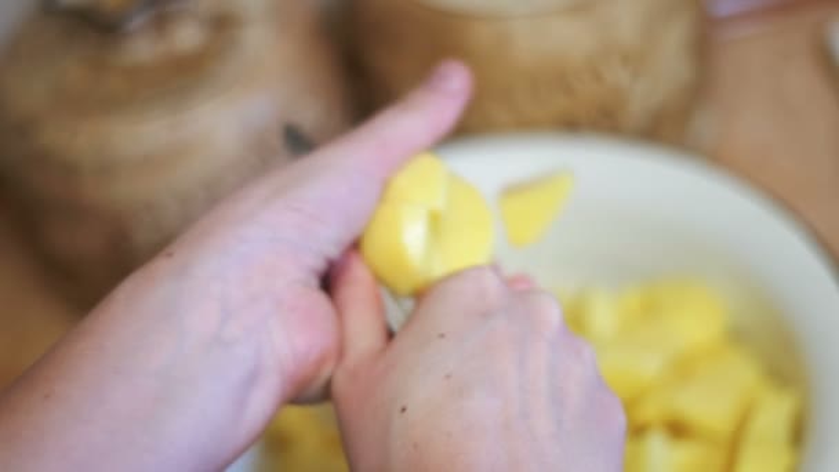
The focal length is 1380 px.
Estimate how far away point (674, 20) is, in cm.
63.2
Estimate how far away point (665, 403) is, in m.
0.531
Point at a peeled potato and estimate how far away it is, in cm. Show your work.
Pixel: (427, 228)
Edge pixels: (380, 279), (468, 184)
Apparent size = sqrt((468 - 380)**2 + (279 - 184)**2) = 129 px
True size ~ 4.6 cm
Depth = focal length * true size / apparent size = 1380 * 4.6 / 129 = 49.2 cm
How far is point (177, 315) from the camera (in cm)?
43.9
